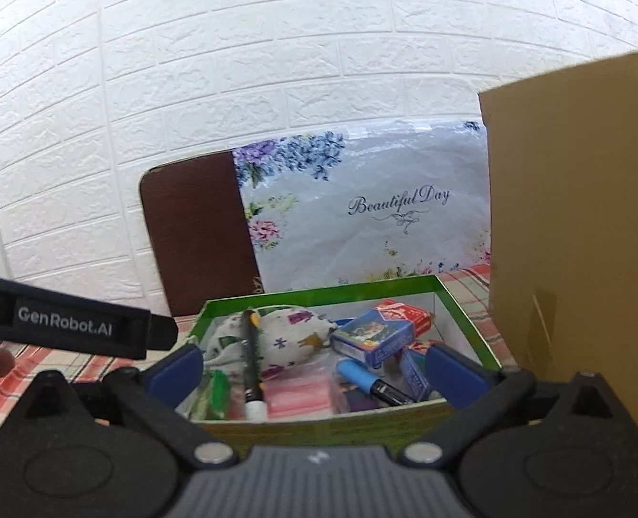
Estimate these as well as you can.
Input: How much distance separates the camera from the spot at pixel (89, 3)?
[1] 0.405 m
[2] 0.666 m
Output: [1]
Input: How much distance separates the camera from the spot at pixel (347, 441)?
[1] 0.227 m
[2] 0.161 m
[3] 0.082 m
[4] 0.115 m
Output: [1]
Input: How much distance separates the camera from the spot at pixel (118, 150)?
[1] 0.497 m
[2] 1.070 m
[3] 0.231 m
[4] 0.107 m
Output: [1]
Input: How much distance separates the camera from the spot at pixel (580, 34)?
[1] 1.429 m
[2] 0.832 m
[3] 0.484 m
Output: [3]
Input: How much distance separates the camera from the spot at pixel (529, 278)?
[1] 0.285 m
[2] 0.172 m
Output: [1]
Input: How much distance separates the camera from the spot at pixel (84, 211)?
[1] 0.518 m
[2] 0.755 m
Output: [1]
